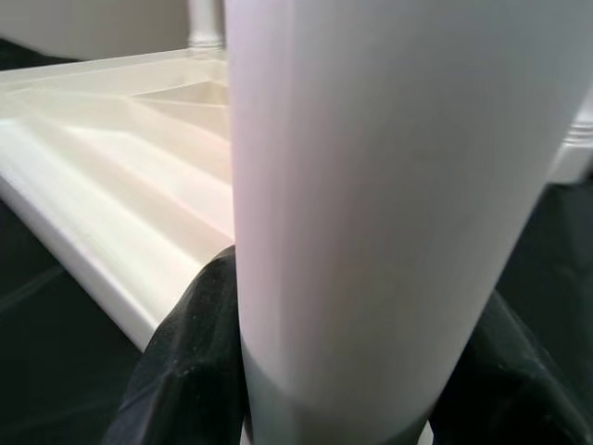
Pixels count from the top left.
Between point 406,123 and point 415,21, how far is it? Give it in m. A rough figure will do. Roughly 0.01 m
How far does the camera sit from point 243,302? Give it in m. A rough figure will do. Roughly 0.06 m
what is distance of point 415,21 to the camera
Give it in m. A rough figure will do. Roughly 0.04 m
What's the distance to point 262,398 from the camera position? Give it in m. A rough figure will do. Roughly 0.06 m
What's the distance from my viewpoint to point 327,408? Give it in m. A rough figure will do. Roughly 0.06 m
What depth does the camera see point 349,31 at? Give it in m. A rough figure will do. Roughly 0.04 m
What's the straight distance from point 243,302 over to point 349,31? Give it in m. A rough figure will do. Roughly 0.04 m
